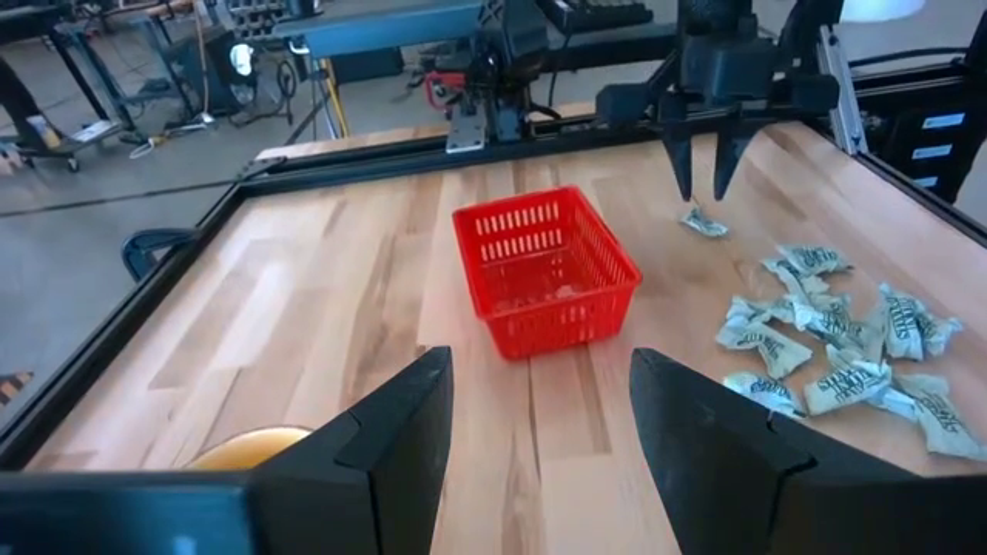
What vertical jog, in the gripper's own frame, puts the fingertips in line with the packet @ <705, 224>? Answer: 50 millimeters down
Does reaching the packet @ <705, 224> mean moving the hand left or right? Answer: right
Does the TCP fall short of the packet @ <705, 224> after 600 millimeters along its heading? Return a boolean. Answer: false
